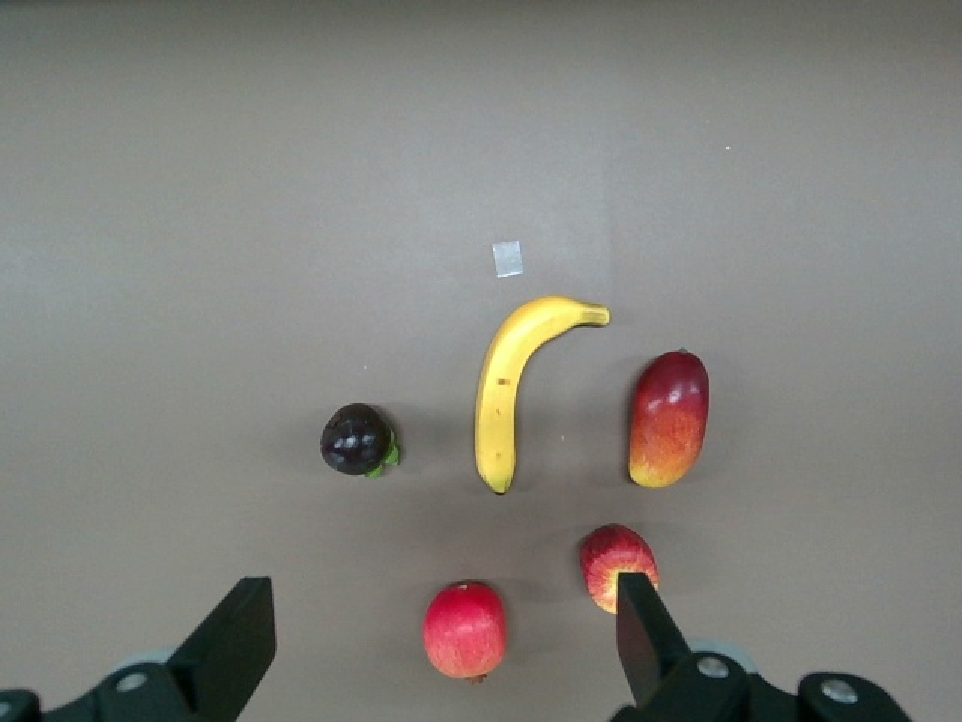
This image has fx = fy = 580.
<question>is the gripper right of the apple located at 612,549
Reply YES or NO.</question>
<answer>NO</answer>
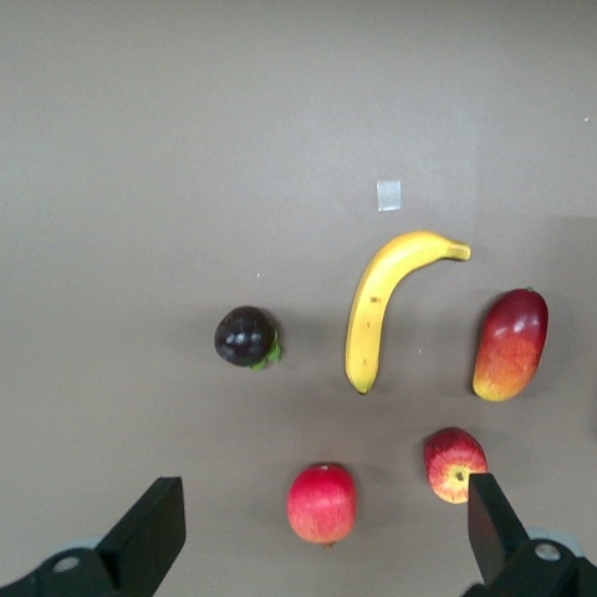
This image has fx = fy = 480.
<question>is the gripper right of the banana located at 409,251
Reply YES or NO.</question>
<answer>NO</answer>
